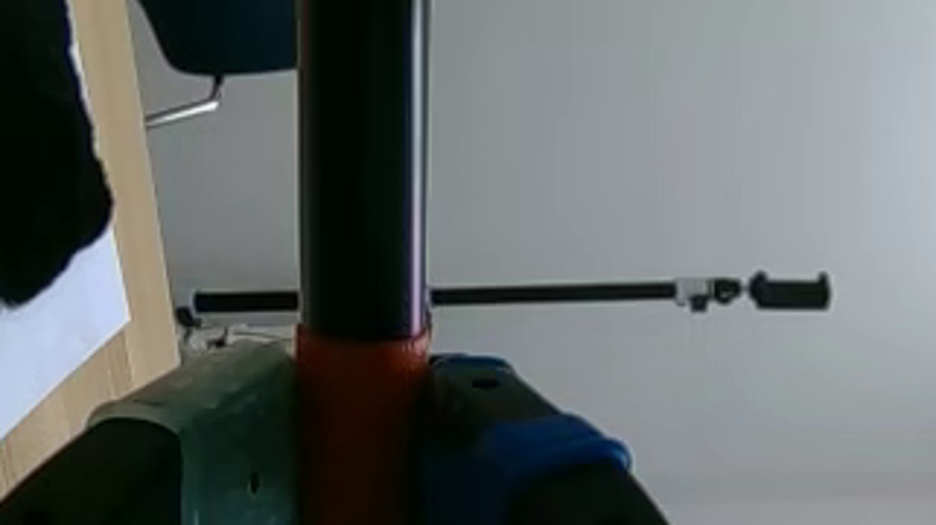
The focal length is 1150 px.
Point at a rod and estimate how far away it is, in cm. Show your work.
Location: (365, 21)
Endpoints: (295, 370), (424, 370)
Size in pixels = 424 - 295 = 129 px
Physical size: about 1.3 cm
Depth = focal length * physical size / size in pixels = 1150 * 1.3 / 129 = 11.6 cm
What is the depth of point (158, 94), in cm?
160.5
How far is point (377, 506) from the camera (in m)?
0.120
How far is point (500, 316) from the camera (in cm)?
213.6
